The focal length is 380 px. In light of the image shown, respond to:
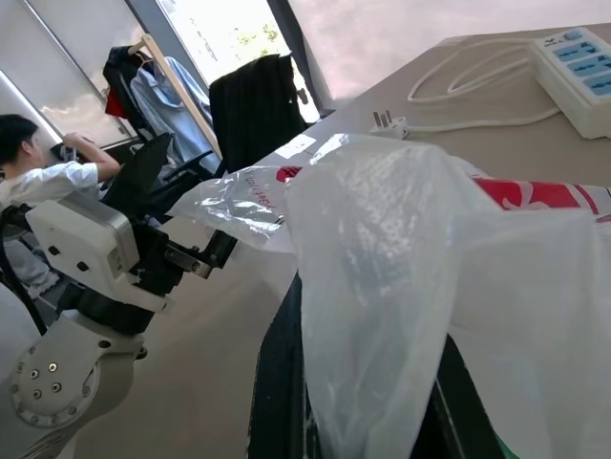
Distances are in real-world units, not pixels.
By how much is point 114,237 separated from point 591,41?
49.2 centimetres

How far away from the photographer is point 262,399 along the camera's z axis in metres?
0.061

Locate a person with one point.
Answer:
(33, 167)

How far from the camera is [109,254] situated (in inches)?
8.05

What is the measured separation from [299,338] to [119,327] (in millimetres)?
218

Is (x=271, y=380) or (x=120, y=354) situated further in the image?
(x=120, y=354)

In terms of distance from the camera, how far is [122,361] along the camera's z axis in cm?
25.0

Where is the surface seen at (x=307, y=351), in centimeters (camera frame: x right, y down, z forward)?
(0.1, 2.1, 6.6)

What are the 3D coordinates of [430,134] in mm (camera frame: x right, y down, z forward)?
(170, -126, 490)

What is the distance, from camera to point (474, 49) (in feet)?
2.114

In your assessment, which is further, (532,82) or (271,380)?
(532,82)

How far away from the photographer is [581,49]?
0.386m

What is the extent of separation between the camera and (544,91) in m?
0.439

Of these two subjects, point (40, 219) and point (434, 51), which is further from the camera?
point (434, 51)

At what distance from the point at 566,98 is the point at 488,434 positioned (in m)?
0.420

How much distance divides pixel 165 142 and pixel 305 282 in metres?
0.224

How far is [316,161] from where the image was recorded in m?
0.080

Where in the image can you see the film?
[382, 257]

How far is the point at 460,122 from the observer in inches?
18.36
